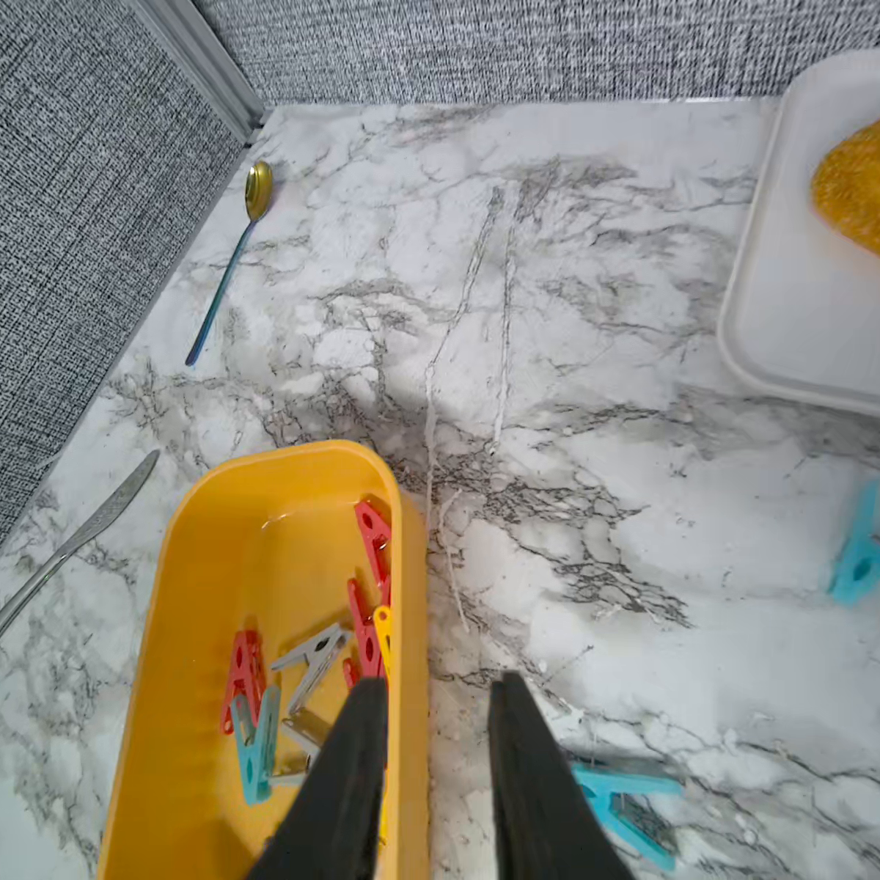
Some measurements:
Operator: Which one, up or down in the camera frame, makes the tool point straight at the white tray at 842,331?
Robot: up
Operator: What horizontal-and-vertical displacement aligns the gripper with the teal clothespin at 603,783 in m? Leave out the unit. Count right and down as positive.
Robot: [0.074, 0.145]
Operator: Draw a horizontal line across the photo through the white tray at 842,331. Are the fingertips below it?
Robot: yes
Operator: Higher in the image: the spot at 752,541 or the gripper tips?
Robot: the spot at 752,541
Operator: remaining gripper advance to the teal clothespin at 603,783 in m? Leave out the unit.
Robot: 0.070
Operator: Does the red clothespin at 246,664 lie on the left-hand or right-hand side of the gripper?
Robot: left
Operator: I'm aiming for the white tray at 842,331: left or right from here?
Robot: right
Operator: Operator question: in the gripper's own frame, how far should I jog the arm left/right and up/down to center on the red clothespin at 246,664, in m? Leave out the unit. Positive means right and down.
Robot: [-0.122, 0.176]
